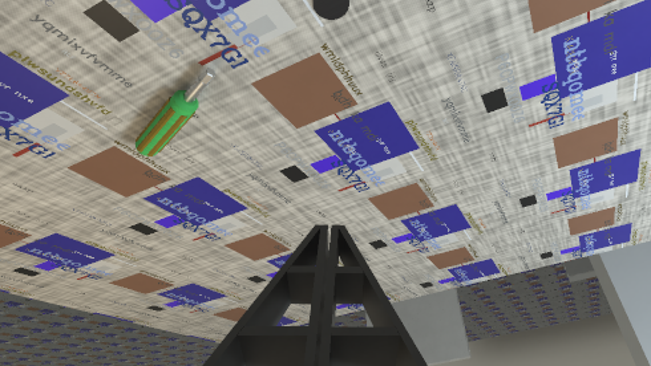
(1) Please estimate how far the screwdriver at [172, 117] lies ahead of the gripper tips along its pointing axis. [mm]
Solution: 211 millimeters
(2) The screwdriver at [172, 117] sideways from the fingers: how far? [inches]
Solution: Left by 5.5 inches
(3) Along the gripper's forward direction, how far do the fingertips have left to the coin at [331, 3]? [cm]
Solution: 21.3 centimeters
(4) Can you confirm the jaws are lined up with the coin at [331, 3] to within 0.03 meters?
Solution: Yes
